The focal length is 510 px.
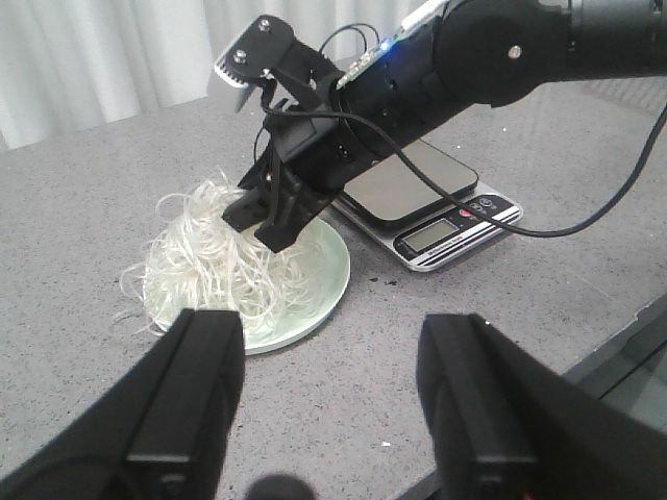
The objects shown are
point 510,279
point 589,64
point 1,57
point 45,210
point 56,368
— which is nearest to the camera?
point 589,64

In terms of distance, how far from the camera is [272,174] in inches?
14.07

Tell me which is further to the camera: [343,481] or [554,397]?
[343,481]

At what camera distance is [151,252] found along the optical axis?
47.1 cm

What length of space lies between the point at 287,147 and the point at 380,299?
0.176 meters

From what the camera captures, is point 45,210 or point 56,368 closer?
point 56,368

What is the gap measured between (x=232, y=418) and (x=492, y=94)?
246 mm

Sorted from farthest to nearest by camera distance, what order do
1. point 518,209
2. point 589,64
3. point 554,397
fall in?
point 518,209 > point 589,64 > point 554,397

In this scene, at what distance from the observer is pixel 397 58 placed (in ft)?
0.986

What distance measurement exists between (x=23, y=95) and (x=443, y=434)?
0.759 m

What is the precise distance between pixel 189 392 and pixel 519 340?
0.376m

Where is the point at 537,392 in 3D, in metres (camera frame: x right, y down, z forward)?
(0.031, 0.026, 0.080)

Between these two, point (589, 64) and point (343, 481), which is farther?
point (343, 481)

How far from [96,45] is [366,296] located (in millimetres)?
517

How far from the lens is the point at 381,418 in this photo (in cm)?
36.4

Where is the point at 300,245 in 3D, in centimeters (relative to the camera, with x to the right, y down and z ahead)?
(-2.8, 1.5, 42.5)

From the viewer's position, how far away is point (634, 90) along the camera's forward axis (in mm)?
763

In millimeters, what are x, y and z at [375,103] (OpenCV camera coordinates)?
(25, -76, 315)

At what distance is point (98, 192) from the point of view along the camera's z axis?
60.5 cm

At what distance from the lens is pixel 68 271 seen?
0.498 m

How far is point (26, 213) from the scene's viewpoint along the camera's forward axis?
57.7cm

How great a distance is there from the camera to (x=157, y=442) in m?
0.075

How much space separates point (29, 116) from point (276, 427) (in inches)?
22.75
